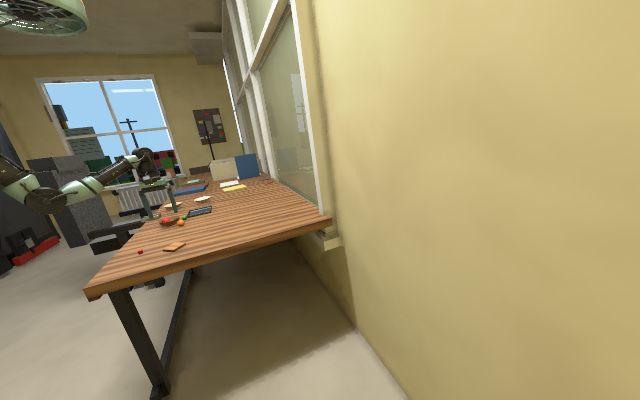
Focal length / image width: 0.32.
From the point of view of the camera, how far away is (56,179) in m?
1.738

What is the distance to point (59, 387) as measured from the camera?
1319mm

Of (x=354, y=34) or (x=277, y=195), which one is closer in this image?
(x=354, y=34)

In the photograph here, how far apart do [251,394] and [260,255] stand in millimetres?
1435

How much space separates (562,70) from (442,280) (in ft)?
1.838

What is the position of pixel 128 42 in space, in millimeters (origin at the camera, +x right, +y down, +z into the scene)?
(-3507, -2884, 4130)

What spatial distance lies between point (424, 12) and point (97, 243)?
8.737ft

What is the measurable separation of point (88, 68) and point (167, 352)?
5917mm

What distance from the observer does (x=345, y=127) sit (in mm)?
1004

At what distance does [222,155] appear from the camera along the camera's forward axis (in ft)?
18.743

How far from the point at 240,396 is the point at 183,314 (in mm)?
915

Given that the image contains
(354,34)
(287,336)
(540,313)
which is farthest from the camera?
(287,336)

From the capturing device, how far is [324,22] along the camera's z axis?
0.964 metres

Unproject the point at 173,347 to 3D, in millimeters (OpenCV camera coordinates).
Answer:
(-926, 932, 1426)

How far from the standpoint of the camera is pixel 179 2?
3197 mm

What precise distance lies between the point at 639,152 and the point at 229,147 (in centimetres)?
620.9

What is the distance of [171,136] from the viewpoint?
5.141 m

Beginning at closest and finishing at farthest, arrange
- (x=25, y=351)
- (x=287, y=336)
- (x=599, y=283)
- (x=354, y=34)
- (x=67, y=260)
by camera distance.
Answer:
(x=599, y=283)
(x=354, y=34)
(x=287, y=336)
(x=25, y=351)
(x=67, y=260)

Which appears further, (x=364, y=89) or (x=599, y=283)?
(x=364, y=89)

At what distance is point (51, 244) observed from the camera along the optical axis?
140.43 inches

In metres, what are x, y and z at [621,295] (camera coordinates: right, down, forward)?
(0.476, 0.151, 0.356)

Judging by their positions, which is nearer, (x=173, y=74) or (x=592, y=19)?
(x=592, y=19)

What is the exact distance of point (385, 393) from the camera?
1.077 m
